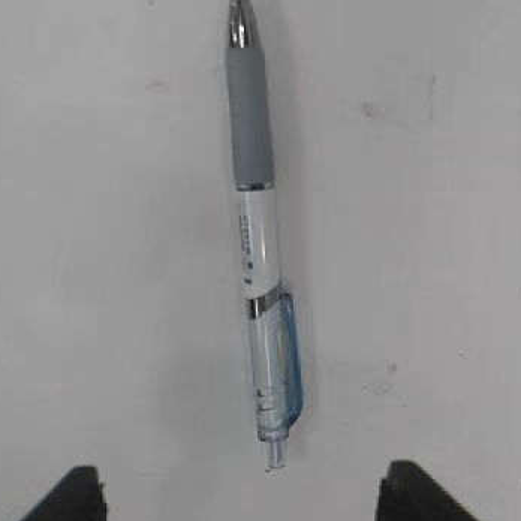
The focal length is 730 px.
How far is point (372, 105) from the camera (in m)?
0.221
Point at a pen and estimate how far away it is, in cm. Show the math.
Position in the image: (273, 337)
Opposite edges: (240, 236), (278, 232)
Size in the image = sqrt((278 - 240)**2 + (236 - 232)**2) = 38 px
Physical size ~ 1.2 cm
Depth = focal length * physical size / size in the image = 730 * 1.2 / 38 = 23.1 cm
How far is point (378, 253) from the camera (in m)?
0.233
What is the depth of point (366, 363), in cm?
24.4
